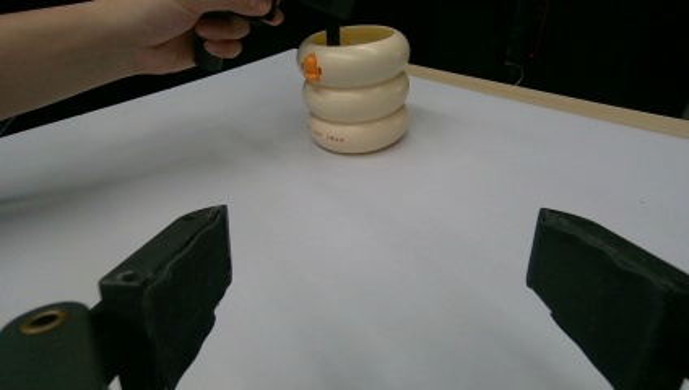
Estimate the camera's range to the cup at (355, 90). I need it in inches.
Estimated at 11.8 in.
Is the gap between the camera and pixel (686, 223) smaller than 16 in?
yes
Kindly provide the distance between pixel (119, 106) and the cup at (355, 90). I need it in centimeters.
It comes to 40.7 cm.
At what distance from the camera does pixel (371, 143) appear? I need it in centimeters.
32.9 cm or so.
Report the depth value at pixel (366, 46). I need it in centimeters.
Pixel (366, 46) sits about 28.4 cm away.
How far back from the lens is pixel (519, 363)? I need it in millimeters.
Estimated at 167 mm.
